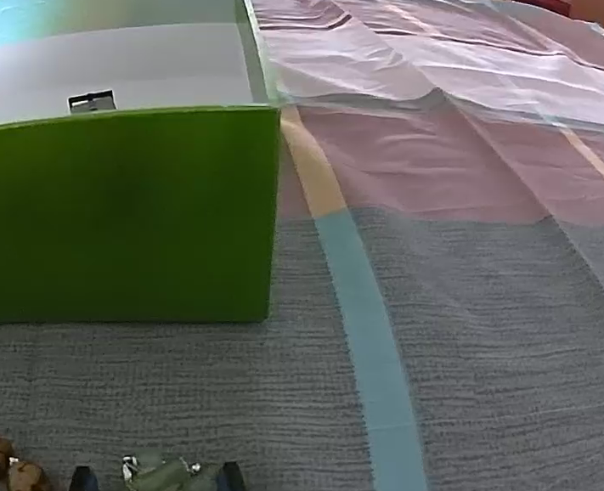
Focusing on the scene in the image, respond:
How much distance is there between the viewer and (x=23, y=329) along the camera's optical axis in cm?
15.1

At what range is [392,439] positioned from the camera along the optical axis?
0.138 meters

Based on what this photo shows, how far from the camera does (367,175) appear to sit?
9.48 inches

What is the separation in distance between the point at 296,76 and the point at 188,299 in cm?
21.9

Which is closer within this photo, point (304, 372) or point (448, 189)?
point (304, 372)

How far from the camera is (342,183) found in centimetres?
23.3

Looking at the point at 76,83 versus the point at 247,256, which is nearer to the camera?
the point at 247,256

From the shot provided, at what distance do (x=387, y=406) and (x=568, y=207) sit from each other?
17.0 cm

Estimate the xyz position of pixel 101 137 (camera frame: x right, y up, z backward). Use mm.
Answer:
(-45, 27, -114)

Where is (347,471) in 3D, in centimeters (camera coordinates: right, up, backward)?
(1.4, -5.8, -12.9)

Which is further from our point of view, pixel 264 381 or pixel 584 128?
pixel 584 128

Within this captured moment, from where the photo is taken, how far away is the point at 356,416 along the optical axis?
14.3 cm

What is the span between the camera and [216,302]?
0.155 meters

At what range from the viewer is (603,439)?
0.146 meters

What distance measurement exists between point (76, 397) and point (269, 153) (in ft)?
0.286

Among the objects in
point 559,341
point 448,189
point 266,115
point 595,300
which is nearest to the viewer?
point 266,115

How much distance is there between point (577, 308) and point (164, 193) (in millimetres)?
164

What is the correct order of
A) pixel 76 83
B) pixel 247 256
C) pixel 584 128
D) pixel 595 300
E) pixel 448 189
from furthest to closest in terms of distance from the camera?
pixel 584 128, pixel 76 83, pixel 448 189, pixel 595 300, pixel 247 256

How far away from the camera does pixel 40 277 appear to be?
13.9 cm

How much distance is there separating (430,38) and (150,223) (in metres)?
0.403

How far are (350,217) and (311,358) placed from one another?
7.4 centimetres

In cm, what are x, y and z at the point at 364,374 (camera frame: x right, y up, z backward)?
(1.9, -3.8, -15.4)

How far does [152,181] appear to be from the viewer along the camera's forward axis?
0.125 metres
